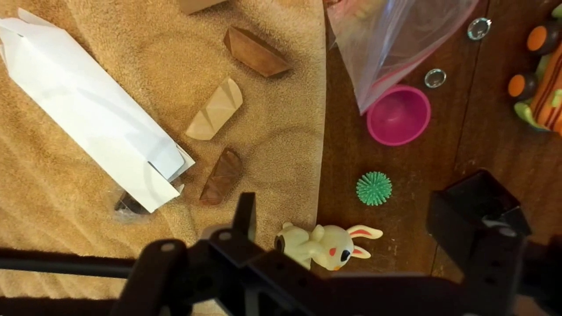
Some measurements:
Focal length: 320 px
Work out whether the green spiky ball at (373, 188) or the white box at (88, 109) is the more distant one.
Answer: The green spiky ball.
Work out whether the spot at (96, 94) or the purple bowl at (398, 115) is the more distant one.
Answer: The purple bowl at (398, 115).
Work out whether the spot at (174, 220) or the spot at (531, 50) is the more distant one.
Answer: The spot at (174, 220).
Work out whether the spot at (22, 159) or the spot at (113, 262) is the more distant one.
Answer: The spot at (113, 262).
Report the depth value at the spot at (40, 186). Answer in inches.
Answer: 14.3 in.
